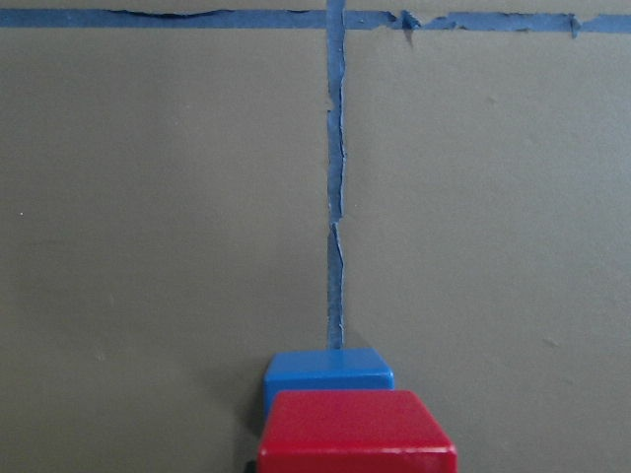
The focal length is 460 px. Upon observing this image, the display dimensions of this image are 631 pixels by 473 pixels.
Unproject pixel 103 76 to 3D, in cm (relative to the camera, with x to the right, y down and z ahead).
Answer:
(-10.7, -8.2, 23.0)

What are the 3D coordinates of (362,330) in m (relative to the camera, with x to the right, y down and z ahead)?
(0.023, 0.045, 0.227)

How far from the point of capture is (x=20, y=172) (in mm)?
226

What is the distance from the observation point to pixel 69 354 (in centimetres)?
22.2

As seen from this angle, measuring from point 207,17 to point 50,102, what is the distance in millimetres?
89

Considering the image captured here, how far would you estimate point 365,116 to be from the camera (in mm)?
233

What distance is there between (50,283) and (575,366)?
26.3 centimetres

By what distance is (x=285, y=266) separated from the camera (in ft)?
0.75

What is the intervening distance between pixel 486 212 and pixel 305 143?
0.10m

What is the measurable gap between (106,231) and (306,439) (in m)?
0.15

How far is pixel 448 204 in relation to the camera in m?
0.23

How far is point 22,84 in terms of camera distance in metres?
0.23

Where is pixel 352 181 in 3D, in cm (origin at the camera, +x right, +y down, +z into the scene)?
(1.8, -2.9, 23.1)

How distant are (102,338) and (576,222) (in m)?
0.24

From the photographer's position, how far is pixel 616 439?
0.750 feet

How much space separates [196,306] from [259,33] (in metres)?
0.14

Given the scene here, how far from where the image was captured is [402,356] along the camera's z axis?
22.7 centimetres

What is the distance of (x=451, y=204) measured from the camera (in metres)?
0.23
